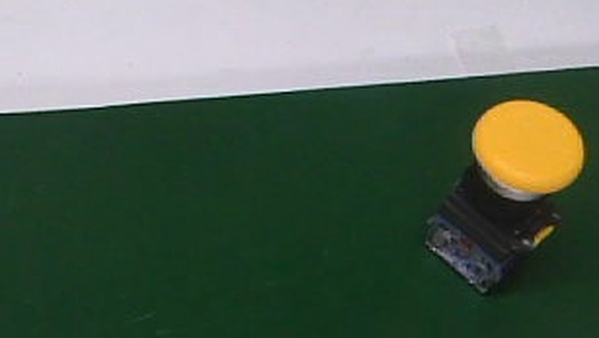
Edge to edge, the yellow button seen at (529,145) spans 0.037 metres.
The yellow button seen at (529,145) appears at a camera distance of 0.322 metres.
